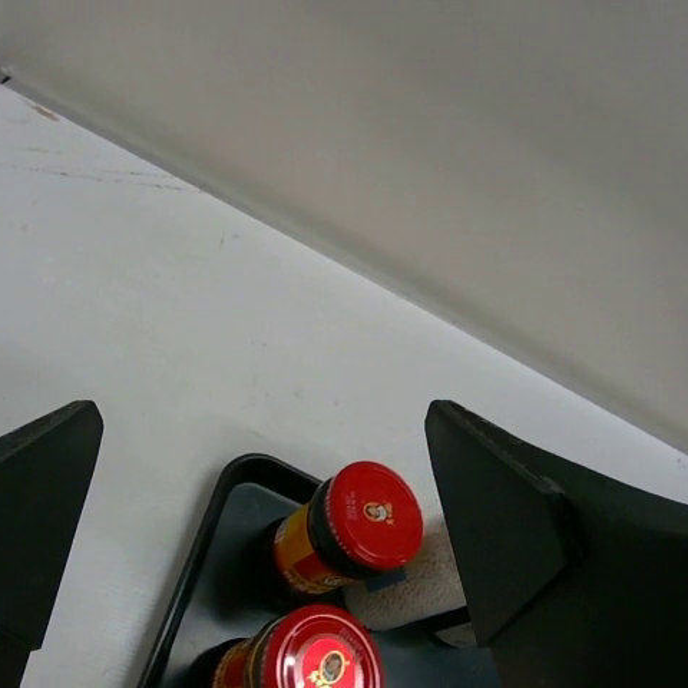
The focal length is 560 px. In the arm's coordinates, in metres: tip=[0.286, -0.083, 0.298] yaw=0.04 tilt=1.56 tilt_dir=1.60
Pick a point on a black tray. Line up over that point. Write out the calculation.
Black tray: pixel (214, 609)
Where the gripper would land: (71, 633)
Offset right in the picture ≈ 0.093 m
Offset up in the picture ≈ 0.024 m
Picture right, in the arm's axes = (cos(yaw), sin(yaw)) = (cos(0.04), sin(0.04)) = (0.999, 0.040)
Picture up, in the arm's axes = (-sin(yaw), cos(yaw)) = (-0.040, 0.999)
Move = offset right × picture right + offset up × picture up = 0.093 × (0.999, 0.040) + 0.024 × (-0.040, 0.999) = (0.092, 0.028) m
Goal = tip + move = (0.286, -0.083) + (0.092, 0.028) = (0.378, -0.055) m
Length of the move = √(0.092² + 0.028²) = 0.096 m
Lined up to begin with (within 0.02 m)? 0.096 ≥ 0.02, so no
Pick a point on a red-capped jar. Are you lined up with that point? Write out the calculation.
Red-capped jar: pixel (357, 531)
Where the gripper would land: (71, 633)
Offset right in the picture ≈ 0.129 m
Offset up in the picture ≈ 0.041 m
Picture right, in the arm's axes = (cos(yaw), sin(yaw)) = (cos(0.04), sin(0.04)) = (0.999, 0.040)
Picture up, in the arm's axes = (-sin(yaw), cos(yaw)) = (-0.040, 0.999)
Move = offset right × picture right + offset up × picture up = 0.129 × (0.999, 0.040) + 0.041 × (-0.040, 0.999) = (0.127, 0.046) m
Goal = tip + move = (0.286, -0.083) + (0.127, 0.046) = (0.413, -0.037) m
Length of the move = √(0.127² + 0.046²) = 0.135 m
Lined up (within 0.02 m)? 0.135 ≥ 0.02, so no
